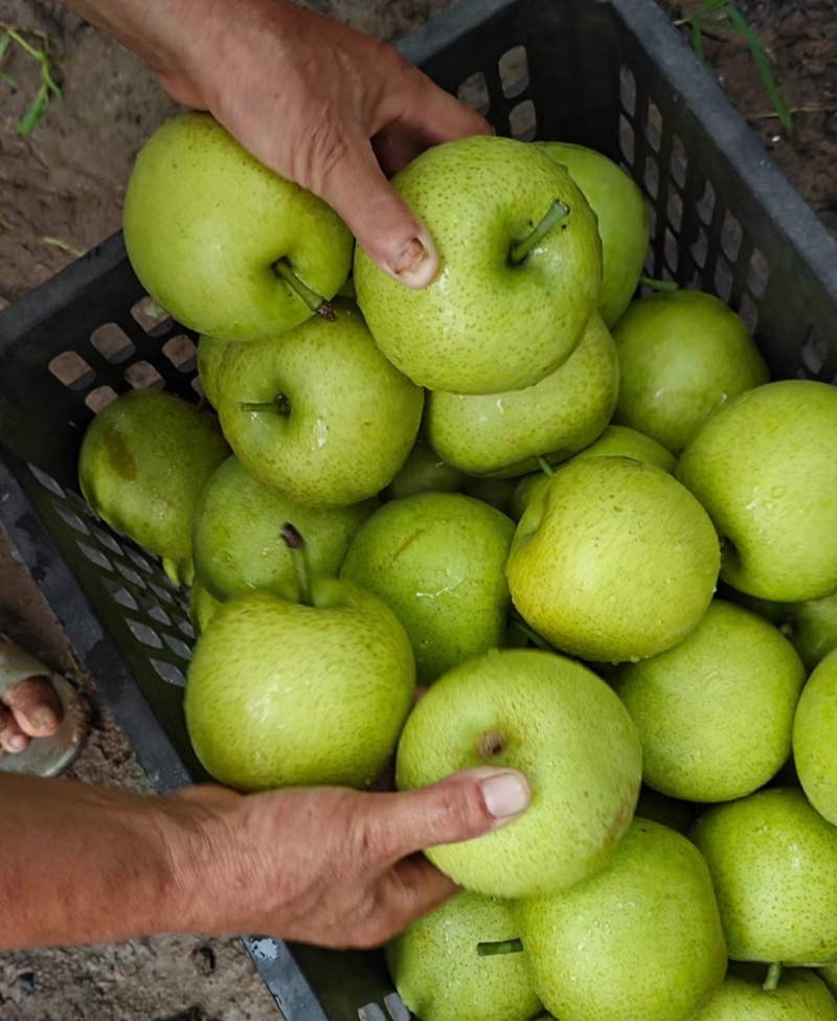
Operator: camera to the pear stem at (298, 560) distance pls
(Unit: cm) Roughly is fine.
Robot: about 61 cm
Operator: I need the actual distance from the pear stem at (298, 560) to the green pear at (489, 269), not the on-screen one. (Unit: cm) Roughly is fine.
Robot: about 13 cm
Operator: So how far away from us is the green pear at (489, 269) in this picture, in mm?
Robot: about 554 mm
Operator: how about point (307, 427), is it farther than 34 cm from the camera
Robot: yes
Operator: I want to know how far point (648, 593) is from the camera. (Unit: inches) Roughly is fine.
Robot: about 22 in
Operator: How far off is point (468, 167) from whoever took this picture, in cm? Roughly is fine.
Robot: about 56 cm
